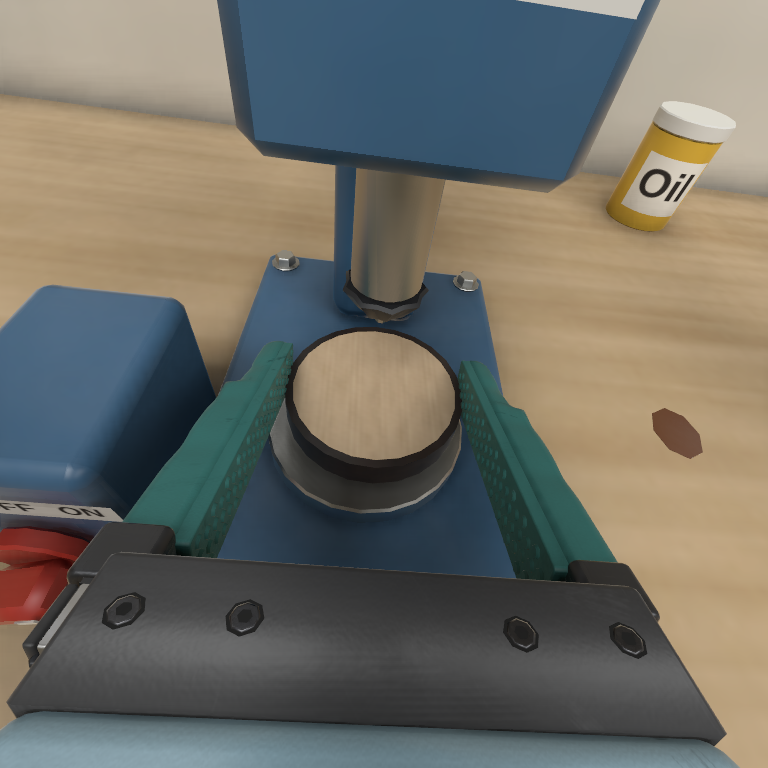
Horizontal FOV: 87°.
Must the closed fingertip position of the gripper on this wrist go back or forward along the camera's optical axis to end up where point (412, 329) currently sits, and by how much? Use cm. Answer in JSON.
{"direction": "forward", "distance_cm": 7.2}

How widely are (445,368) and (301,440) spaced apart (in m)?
0.066

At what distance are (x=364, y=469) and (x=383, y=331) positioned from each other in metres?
0.067

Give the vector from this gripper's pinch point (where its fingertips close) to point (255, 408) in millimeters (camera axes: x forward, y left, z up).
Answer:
(-52, 34, -13)

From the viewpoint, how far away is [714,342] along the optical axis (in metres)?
0.294

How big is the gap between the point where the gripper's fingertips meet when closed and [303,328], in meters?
0.080

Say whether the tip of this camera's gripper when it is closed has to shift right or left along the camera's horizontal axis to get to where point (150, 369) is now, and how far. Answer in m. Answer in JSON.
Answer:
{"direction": "left", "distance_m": 0.076}

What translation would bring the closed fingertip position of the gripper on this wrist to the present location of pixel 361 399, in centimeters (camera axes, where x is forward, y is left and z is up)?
(-1.4, 0.5, -1.2)

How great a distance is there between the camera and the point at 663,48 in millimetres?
386

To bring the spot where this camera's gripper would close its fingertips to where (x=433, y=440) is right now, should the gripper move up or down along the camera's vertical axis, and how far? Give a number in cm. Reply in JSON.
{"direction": "down", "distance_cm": 2.7}

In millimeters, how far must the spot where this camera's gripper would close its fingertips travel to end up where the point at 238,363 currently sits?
84

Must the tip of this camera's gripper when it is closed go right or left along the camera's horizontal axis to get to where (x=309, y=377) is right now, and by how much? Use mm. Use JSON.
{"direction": "left", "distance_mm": 26}

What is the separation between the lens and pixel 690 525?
19.9 centimetres

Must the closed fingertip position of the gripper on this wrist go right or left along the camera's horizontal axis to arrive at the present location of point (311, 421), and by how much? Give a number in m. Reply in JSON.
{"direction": "left", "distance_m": 0.023}

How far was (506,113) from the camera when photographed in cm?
6.1

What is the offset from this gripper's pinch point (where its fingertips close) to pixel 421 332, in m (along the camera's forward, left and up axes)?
(0.071, -0.026, 0.025)

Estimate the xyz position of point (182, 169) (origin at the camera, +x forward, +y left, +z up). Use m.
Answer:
(0.370, 0.186, 0.198)

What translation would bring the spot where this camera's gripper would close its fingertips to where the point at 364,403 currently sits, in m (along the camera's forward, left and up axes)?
(-0.015, 0.004, -0.013)

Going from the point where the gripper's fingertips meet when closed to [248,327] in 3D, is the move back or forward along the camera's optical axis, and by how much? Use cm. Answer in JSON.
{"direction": "forward", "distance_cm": 5.9}

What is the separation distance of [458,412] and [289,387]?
0.216ft
